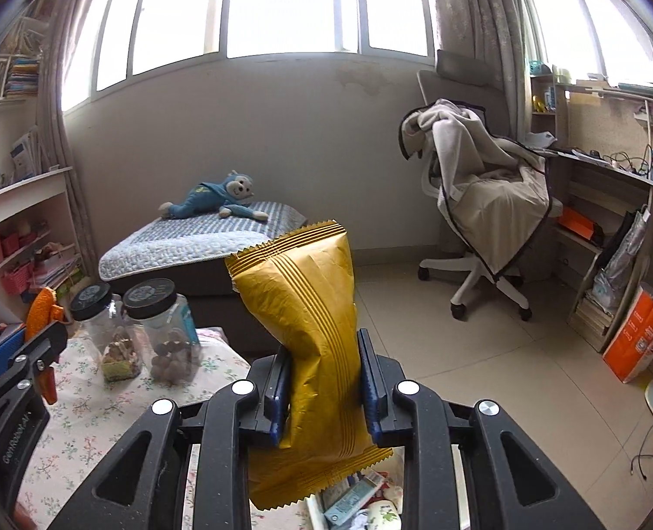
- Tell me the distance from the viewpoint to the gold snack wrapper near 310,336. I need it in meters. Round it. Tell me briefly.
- It's 0.09 m away.
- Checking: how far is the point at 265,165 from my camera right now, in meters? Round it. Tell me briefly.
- The point at 265,165 sits about 1.09 m away.
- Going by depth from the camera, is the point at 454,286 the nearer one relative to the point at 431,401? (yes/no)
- no
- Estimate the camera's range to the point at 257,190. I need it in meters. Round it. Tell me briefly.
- The camera is 1.13 m from the point at 257,190.
